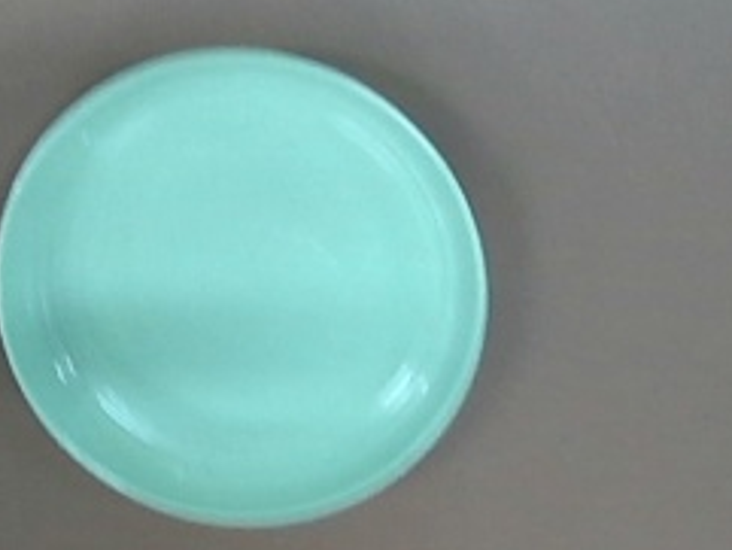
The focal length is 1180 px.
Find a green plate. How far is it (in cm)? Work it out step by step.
Position in the image: (238, 265)
Opposite edges: (239, 50), (239, 524)
Size in the image = 524 - 50 = 474 px
True size ~ 19.9 cm
Depth = focal length * true size / size in the image = 1180 * 19.9 / 474 = 49.5 cm
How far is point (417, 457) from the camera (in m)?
0.499
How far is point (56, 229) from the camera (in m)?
0.481
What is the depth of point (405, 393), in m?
0.502
